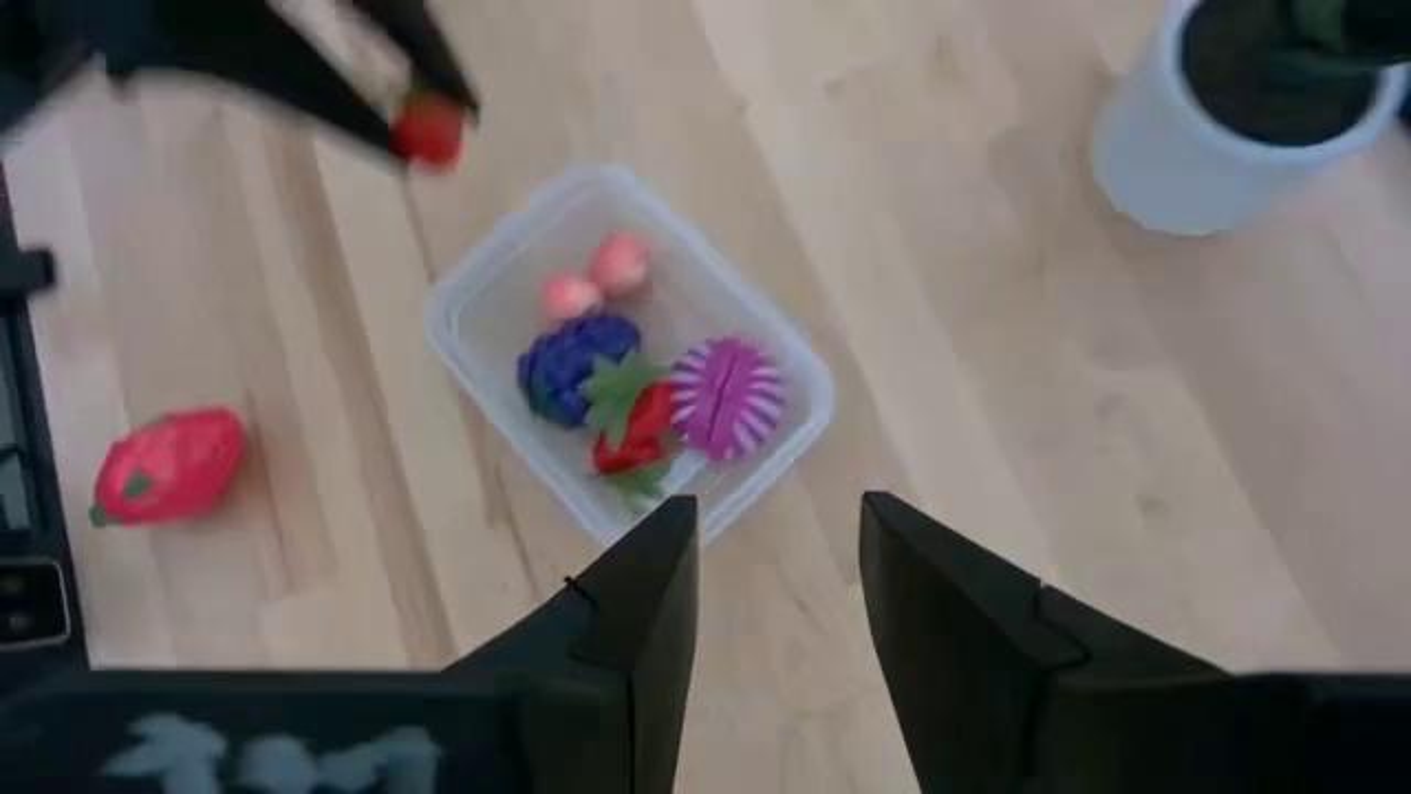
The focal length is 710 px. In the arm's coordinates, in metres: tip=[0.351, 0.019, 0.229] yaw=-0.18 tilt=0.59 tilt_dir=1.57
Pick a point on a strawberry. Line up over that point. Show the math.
Strawberry: at (428, 124)
Where the gripper would land: (792, 547)
Offset right in the image ≈ -0.110 m
Offset up in the image ≈ 0.127 m
Image right, in the arm's axes = (cos(yaw), sin(yaw)) = (cos(-0.18), sin(-0.18)) = (0.984, -0.179)
Image up, in the arm's axes = (-sin(yaw), cos(yaw)) = (0.179, 0.984)
Move = offset right × image right + offset up × image up = -0.110 × (0.984, -0.179) + 0.127 × (0.179, 0.984) = (-0.086, 0.145) m
Goal = tip + move = (0.351, 0.019) + (-0.086, 0.145) = (0.265, 0.164) m
Distance to move = √((-0.086)² + 0.145²) = 0.169 m
Lined up before moving (within 0.02 m)? 0.169 ≥ 0.02, so no
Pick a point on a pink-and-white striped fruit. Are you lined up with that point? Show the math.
Pink-and-white striped fruit: at (728, 382)
Where the gripper would land: (792, 547)
Offset right in the image ≈ -0.026 m
Offset up in the image ≈ 0.069 m
Image right, in the arm's axes = (cos(yaw), sin(yaw)) = (cos(-0.18), sin(-0.18)) = (0.984, -0.179)
Image up, in the arm's axes = (-sin(yaw), cos(yaw)) = (0.179, 0.984)
Move = offset right × image right + offset up × image up = -0.026 × (0.984, -0.179) + 0.069 × (0.179, 0.984) = (-0.013, 0.073) m
Goal = tip + move = (0.351, 0.019) + (-0.013, 0.073) = (0.338, 0.092) m
Distance to move = √((-0.013)² + 0.073²) = 0.074 m
Lined up (within 0.02 m)? 0.074 ≥ 0.02, so no
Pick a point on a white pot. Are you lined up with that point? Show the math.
White pot: at (1193, 177)
Where the gripper would land: (792, 547)
Offset right in the image ≈ 0.181 m
Offset up in the image ≈ 0.158 m
Image right, in the arm's axes = (cos(yaw), sin(yaw)) = (cos(-0.18), sin(-0.18)) = (0.984, -0.179)
Image up, in the arm's axes = (-sin(yaw), cos(yaw)) = (0.179, 0.984)
Move = offset right × image right + offset up × image up = 0.181 × (0.984, -0.179) + 0.158 × (0.179, 0.984) = (0.206, 0.123) m
Goal = tip + move = (0.351, 0.019) + (0.206, 0.123) = (0.557, 0.142) m
Distance to move = √(0.206² + 0.123²) = 0.240 m
Lined up (within 0.02 m)? 0.240 ≥ 0.02, so no
